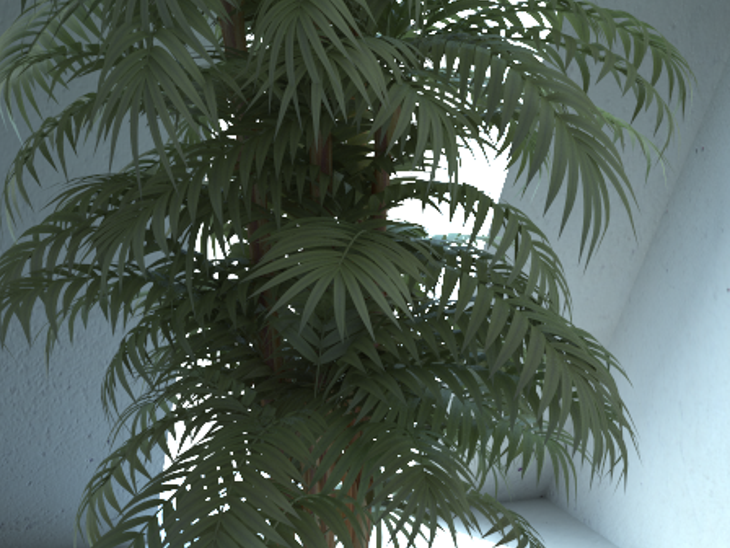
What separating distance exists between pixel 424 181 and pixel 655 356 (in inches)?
72.6

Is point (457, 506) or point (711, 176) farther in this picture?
point (711, 176)

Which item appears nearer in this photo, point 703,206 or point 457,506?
point 457,506

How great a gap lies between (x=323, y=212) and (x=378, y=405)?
0.26 metres

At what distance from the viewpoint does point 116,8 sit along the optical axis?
1517 millimetres

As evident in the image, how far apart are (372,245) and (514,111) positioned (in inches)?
9.9

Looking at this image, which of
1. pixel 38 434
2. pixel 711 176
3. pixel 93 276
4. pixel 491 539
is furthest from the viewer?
pixel 491 539

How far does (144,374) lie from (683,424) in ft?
6.26

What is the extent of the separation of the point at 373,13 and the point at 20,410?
1.87 metres

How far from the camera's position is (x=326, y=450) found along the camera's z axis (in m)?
1.88

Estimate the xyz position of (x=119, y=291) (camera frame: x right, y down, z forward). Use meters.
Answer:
(-0.28, 0.02, 1.71)

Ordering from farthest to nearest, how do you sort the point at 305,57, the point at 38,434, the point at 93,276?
the point at 38,434
the point at 93,276
the point at 305,57

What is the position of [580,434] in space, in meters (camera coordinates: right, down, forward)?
(0.24, 0.18, 1.59)

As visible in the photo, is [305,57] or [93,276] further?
[93,276]

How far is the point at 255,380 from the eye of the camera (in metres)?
1.87

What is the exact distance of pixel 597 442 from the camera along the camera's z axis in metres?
1.47

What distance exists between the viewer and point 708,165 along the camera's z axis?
3171mm

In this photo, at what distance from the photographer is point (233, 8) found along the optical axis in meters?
1.82

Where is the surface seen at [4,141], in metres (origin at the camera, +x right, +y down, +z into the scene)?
(-0.67, -0.25, 2.77)

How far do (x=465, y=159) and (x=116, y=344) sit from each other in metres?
0.90

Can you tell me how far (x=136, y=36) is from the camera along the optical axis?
1.49 meters

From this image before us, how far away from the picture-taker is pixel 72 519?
364 centimetres

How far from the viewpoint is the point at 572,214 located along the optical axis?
10.8 ft
